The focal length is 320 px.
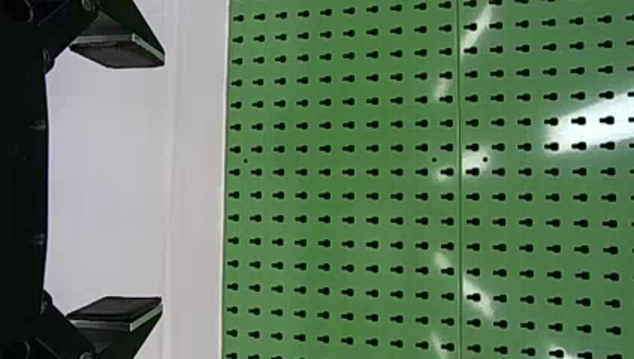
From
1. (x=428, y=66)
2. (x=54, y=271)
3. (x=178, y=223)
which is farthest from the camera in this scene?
(x=428, y=66)

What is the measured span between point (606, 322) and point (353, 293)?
47.2 cm

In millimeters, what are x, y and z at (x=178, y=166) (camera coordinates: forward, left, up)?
(538, 234, 26)

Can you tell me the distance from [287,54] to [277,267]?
18.11 inches

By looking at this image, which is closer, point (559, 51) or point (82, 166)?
point (82, 166)

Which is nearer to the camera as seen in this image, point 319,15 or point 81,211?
point 81,211

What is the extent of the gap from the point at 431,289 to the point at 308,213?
0.290 meters

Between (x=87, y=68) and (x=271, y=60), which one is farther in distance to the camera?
(x=271, y=60)

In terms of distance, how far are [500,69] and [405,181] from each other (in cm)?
29.2

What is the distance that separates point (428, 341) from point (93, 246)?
0.599 m

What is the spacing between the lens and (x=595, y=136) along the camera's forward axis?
0.615 meters

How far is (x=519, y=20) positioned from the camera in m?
0.640

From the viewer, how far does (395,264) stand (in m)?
0.654

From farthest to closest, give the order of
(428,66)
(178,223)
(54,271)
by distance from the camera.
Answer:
1. (428,66)
2. (178,223)
3. (54,271)

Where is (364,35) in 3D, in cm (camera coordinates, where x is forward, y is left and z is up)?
(68.1, -9.6, 31.2)

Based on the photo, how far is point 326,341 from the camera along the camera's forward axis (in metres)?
0.670

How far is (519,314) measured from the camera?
61.8 cm

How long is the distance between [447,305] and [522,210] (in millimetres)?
239

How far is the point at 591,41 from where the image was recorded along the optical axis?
24.44 inches

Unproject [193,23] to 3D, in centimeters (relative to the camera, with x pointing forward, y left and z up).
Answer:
(58.2, 22.7, 29.0)

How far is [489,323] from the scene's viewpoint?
62.4 centimetres

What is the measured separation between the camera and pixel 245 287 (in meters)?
0.691

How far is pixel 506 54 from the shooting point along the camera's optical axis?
2.103 feet
